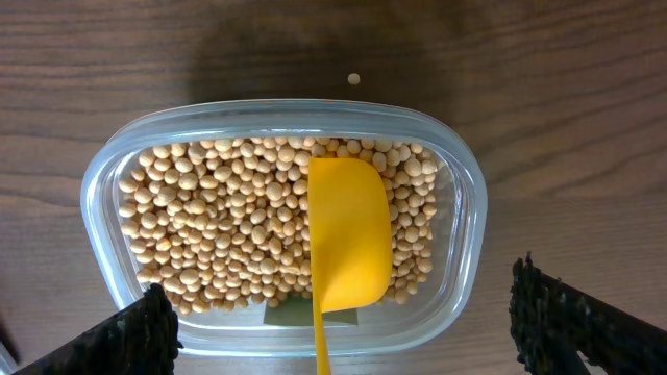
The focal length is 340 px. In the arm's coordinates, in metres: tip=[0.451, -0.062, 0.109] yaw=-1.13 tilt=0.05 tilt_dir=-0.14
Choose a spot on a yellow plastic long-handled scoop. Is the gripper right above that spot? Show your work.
Yellow plastic long-handled scoop: pixel (348, 207)
Going straight down, the gripper lands at: (327, 239)
Error right in the picture: about 0.009 m
Error up in the picture: about 0.010 m
Picture right, in the arm's axes = (cos(yaw), sin(yaw)) = (cos(-1.13), sin(-1.13)) = (0.427, -0.904)
Picture up, in the arm's axes = (-sin(yaw), cos(yaw)) = (0.904, 0.427)
Move = error right * picture right + error up * picture up = 0.009 * (0.427, -0.904) + 0.010 * (0.904, 0.427) = (0.013, -0.004) m
Target = tip + move = (0.451, -0.062) + (0.013, -0.004) = (0.464, -0.066) m
Distance to move = sqrt(0.013^2 + (-0.004)^2) = 0.014 m
Lined up (within 0.02 m)? 0.014 < 0.02, so yes
